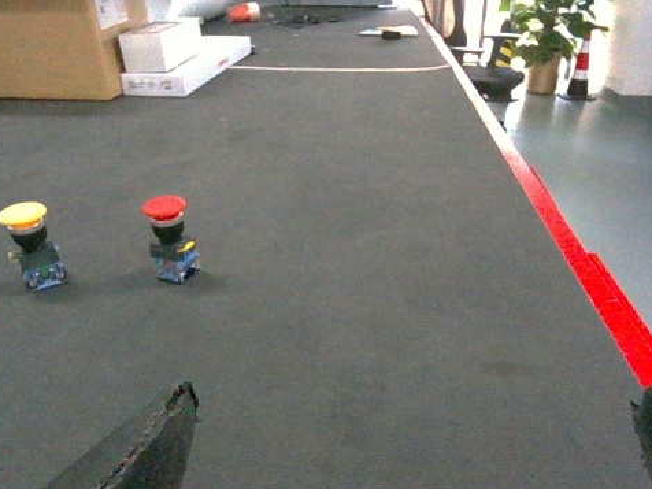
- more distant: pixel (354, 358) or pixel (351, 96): Pixel (351, 96).
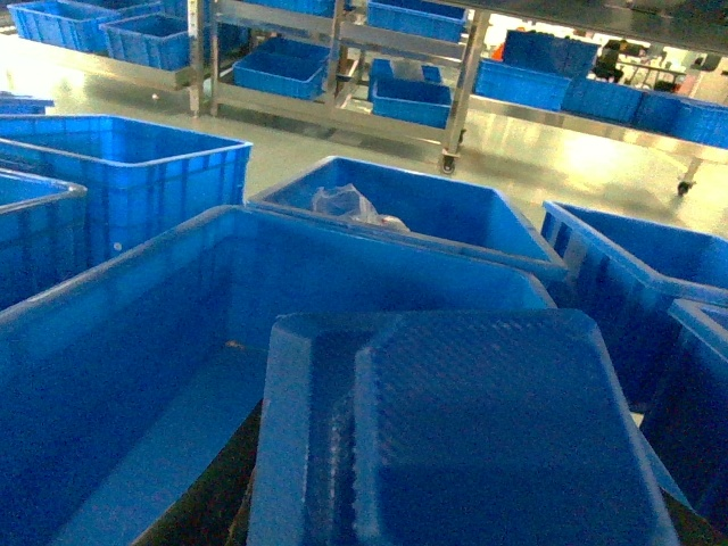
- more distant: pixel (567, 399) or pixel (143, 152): Pixel (143, 152).
